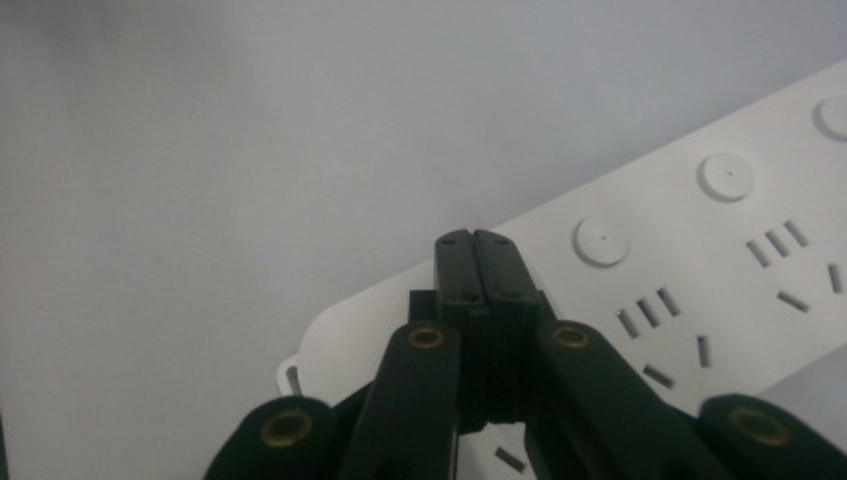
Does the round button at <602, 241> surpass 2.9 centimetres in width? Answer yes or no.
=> No.
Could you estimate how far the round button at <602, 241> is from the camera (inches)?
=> 4.5 inches.
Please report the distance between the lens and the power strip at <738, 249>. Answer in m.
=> 0.114 metres.
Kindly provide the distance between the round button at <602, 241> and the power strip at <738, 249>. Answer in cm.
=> 3.6 centimetres.
